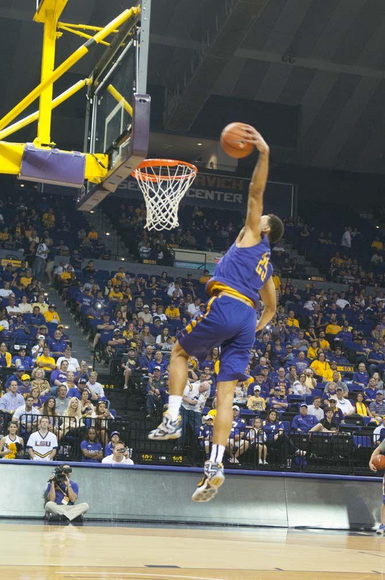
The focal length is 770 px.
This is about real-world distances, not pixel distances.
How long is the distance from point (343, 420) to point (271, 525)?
3.99 m

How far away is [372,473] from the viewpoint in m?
15.1

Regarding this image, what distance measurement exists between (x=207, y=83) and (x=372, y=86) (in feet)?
29.0

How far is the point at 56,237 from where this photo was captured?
26.1m

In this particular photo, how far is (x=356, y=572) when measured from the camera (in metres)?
7.17

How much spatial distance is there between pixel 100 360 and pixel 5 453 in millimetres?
6702

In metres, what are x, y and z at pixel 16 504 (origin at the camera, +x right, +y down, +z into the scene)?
(-2.80, 3.41, 12.21)

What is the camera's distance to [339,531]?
13.6 metres

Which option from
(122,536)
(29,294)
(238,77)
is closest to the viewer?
(122,536)

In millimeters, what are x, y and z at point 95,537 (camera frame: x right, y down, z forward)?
(-1189, 3035, 9422)

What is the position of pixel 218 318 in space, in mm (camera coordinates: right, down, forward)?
(194, 214, 5828)

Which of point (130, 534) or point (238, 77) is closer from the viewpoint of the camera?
point (130, 534)

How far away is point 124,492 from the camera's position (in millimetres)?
12859

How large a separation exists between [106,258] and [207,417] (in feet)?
43.2

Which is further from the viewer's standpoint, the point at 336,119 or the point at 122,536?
the point at 336,119

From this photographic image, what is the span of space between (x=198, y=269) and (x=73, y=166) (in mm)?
19265

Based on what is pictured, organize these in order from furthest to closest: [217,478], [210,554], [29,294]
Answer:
[29,294]
[210,554]
[217,478]

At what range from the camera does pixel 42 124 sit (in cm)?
901

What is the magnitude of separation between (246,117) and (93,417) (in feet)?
69.4

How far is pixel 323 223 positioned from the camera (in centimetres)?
3425

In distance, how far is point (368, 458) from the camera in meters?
15.4

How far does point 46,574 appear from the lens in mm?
5891

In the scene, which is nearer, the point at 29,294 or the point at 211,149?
the point at 29,294
